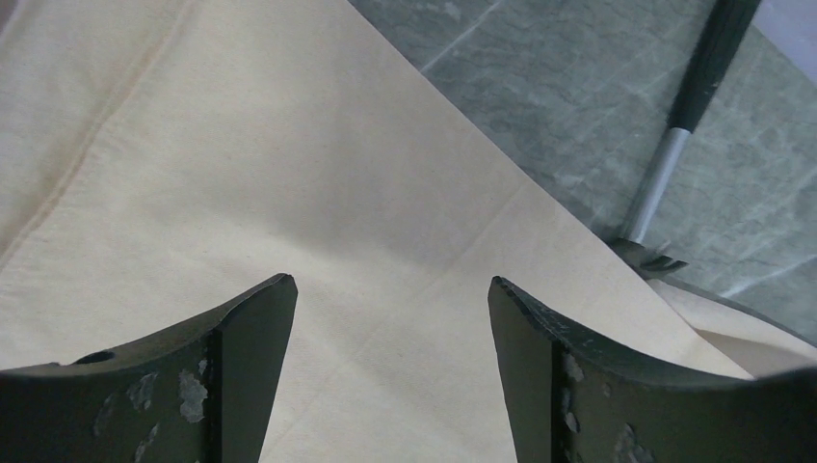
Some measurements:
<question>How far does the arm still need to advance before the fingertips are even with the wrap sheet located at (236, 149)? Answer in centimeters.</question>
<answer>About 7.3 centimeters along the axis.</answer>
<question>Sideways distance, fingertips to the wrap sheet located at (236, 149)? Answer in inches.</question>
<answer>From here, 3.0 inches to the left.</answer>
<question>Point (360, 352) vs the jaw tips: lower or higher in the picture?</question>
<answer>In the picture, point (360, 352) appears lower than the jaw tips.</answer>
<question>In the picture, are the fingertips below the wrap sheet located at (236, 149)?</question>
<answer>Yes.</answer>
